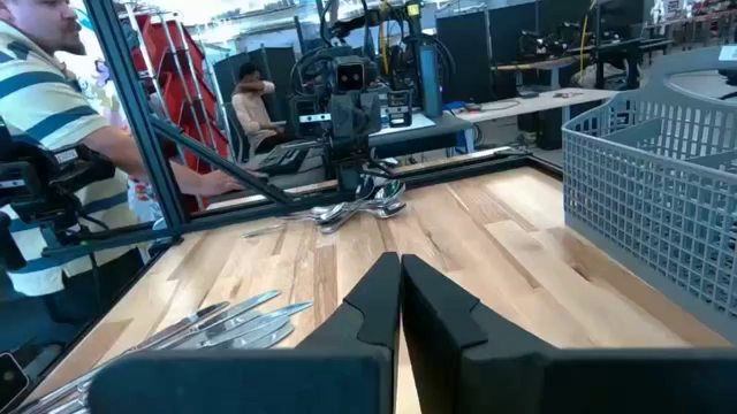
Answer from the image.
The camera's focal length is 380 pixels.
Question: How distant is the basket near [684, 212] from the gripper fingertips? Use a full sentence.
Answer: Right now, the basket is 33.3 cm from the gripper tips.

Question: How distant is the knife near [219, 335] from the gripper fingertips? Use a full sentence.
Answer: Right now, the knife near [219, 335] is 36.5 cm from the gripper tips.

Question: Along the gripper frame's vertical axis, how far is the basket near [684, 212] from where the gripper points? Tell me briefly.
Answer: The gripper should go 5.8 cm down.

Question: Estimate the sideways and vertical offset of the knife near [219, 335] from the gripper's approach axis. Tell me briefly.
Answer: Move the gripper 17.4 cm left and 21.6 cm down.

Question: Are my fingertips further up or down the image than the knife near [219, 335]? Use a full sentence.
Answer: The fingertips are further up in the image.

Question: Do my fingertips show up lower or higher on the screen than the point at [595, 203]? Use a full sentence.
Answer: In the camera image, the fingertips appear lower than the point at [595, 203].

